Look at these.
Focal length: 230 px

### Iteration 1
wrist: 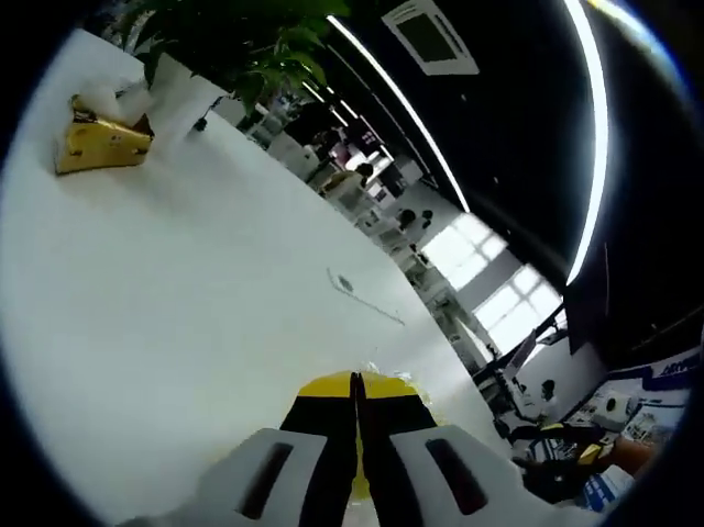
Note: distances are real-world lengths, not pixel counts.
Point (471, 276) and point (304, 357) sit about 5.57 m from each other.

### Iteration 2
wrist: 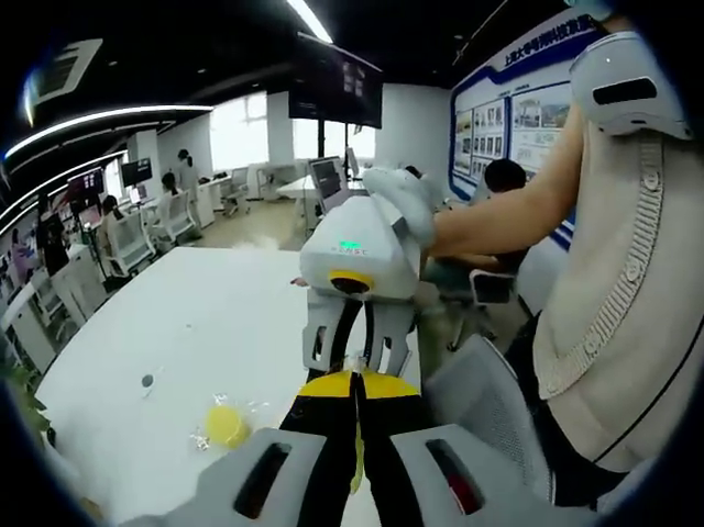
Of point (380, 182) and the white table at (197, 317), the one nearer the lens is point (380, 182).
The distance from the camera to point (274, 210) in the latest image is 4.39 m.
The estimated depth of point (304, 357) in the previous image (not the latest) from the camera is 0.23 m.
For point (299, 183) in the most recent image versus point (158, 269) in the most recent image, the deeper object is point (299, 183) in the most recent image.
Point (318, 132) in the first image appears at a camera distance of 2.45 m.
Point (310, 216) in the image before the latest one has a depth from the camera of 0.64 m.
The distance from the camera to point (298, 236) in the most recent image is 3.16 m.
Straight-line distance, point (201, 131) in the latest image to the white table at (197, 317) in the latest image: 6.04 m.
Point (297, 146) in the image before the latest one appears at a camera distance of 2.42 m.
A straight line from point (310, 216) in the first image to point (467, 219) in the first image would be 5.96 m long.
